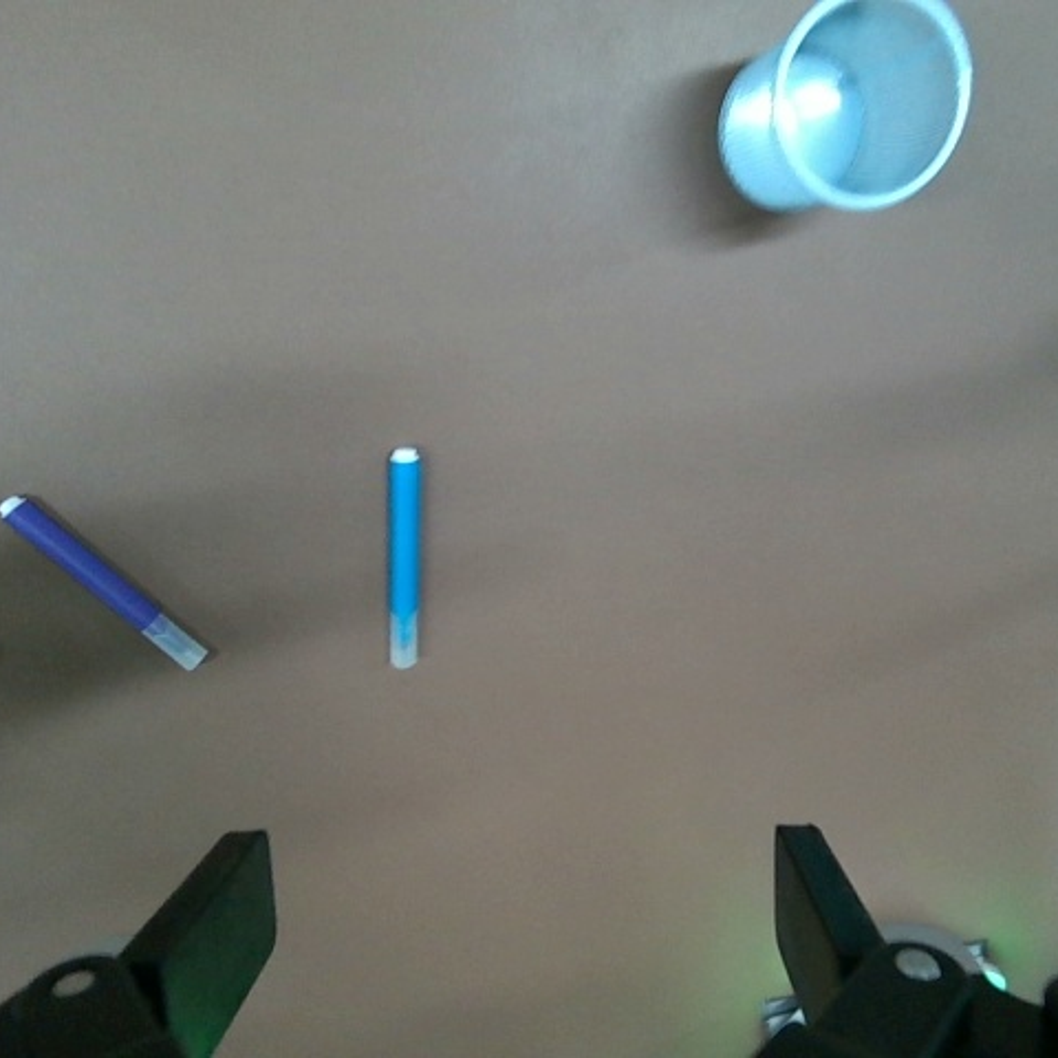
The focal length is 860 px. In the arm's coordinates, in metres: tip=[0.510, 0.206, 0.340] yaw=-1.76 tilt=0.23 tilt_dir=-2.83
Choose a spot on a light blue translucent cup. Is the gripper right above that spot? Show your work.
Light blue translucent cup: pixel (847, 115)
Where the gripper would land: (487, 450)
Gap right in the image ≈ 0.197 m
Gap up in the image ≈ 0.176 m
Image right, in the arm's axes = (cos(yaw), sin(yaw)) = (cos(-1.76), sin(-1.76)) = (-0.188, -0.982)
Image up, in the arm's axes = (-sin(yaw), cos(yaw)) = (0.982, -0.188)
Move = gap right * image right + gap up * image up = 0.197 * (-0.188, -0.982) + 0.176 * (0.982, -0.188) = (0.136, -0.227) m
New position = tip + move = (0.510, 0.206) + (0.136, -0.227) = (0.646, -0.021) m
Distance to move = sqrt(0.136^2 + (-0.227)^2) = 0.265 m
Lined up (within 0.02 m)? 0.265 >= 0.02, so no
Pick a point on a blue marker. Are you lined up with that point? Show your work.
Blue marker: pixel (18, 512)
Where the gripper would land: (487, 450)
Gap right in the image ≈ -0.249 m
Gap up in the image ≈ -0.020 m
Image right, in the arm's axes = (cos(yaw), sin(yaw)) = (cos(-1.76), sin(-1.76)) = (-0.188, -0.982)
Image up, in the arm's axes = (-sin(yaw), cos(yaw)) = (0.982, -0.188)
Move = gap right * image right + gap up * image up = -0.249 * (-0.188, -0.982) + (-0.020) * (0.982, -0.188) = (0.027, 0.248) m
New position = tip + move = (0.510, 0.206) + (0.027, 0.248) = (0.537, 0.454) m
Distance to move = sqrt(0.027^2 + 0.248^2) = 0.249 m
Lined up (within 0.02 m)? 0.249 >= 0.02, so no
